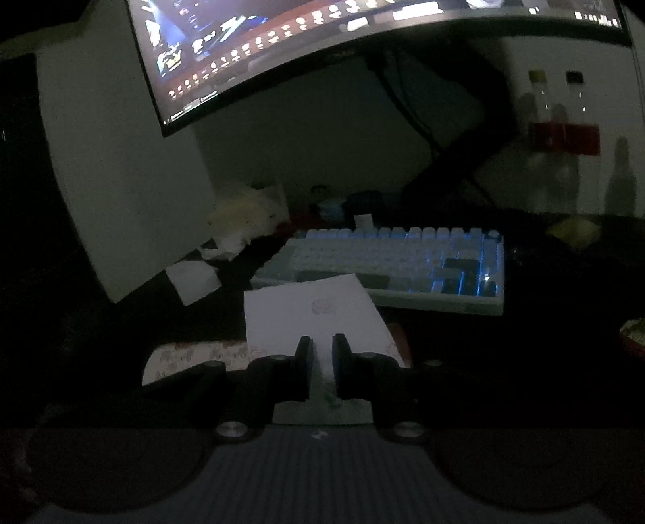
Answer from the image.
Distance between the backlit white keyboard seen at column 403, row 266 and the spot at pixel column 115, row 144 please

1227 mm

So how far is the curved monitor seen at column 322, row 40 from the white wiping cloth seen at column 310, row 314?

253 mm

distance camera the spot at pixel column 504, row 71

324 mm

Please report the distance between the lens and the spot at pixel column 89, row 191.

929 mm

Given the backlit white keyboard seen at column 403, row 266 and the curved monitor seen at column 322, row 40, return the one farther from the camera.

the backlit white keyboard

